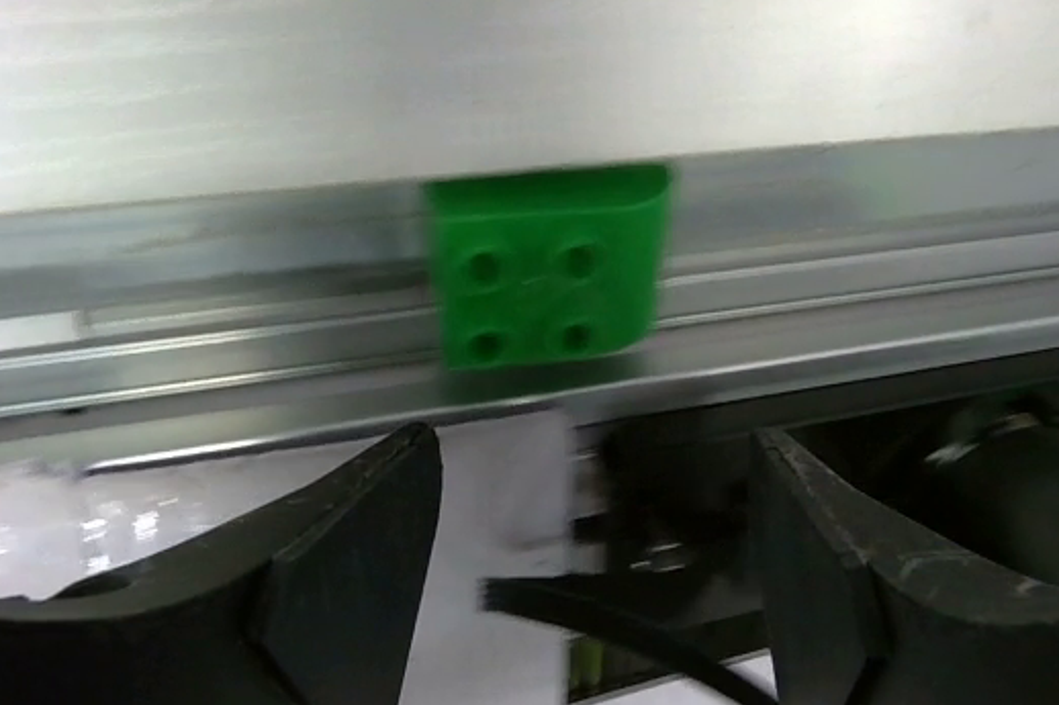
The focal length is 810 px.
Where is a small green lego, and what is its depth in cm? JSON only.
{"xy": [546, 258], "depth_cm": 13.8}
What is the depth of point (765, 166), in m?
0.16
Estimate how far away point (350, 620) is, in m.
0.10
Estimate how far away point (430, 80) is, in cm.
12.0
